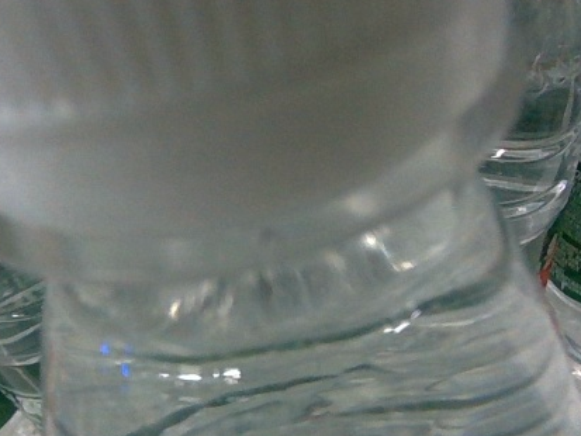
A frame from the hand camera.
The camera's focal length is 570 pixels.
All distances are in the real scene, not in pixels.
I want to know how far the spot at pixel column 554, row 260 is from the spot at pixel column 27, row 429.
around 200mm
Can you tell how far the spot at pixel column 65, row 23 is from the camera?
around 193mm
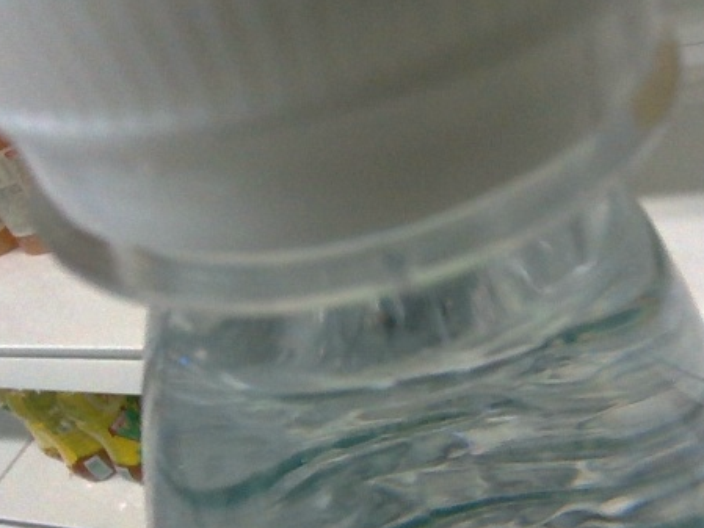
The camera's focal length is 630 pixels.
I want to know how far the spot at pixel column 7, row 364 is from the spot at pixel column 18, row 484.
around 413mm
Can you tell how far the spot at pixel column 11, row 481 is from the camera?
around 842mm
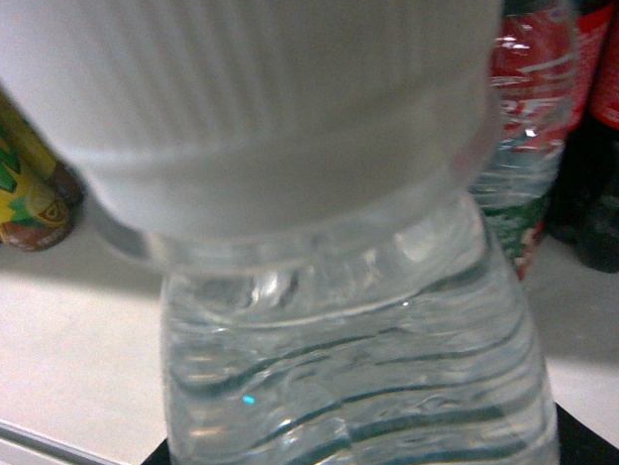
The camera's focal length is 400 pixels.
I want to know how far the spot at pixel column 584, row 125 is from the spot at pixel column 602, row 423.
around 156mm
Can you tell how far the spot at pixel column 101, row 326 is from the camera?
around 320mm
